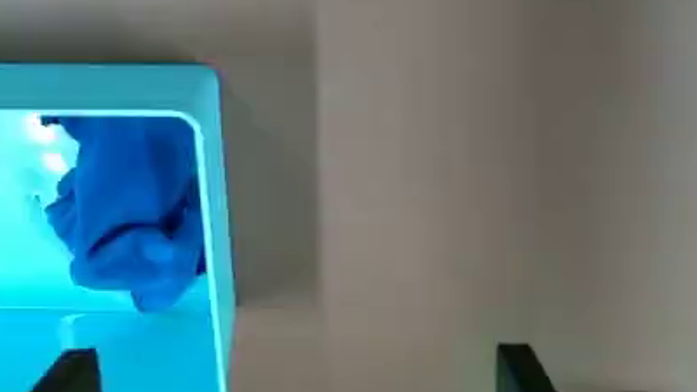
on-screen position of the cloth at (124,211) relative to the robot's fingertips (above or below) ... above
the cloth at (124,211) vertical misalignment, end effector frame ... down: 4.6 cm
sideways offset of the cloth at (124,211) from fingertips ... left: 14.0 cm
